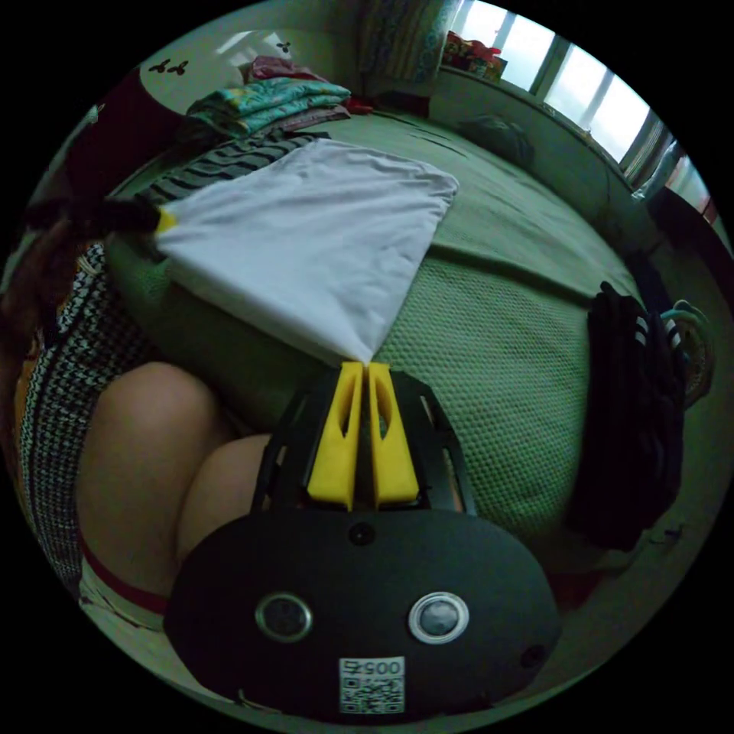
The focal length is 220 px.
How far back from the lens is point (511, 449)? 16.7 centimetres.
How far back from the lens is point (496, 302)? 22.0 centimetres.
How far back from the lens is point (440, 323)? 20.0 centimetres.
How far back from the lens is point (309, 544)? 4.2 centimetres.
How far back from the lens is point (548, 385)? 19.4 centimetres.
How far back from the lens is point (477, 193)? 31.7 centimetres.
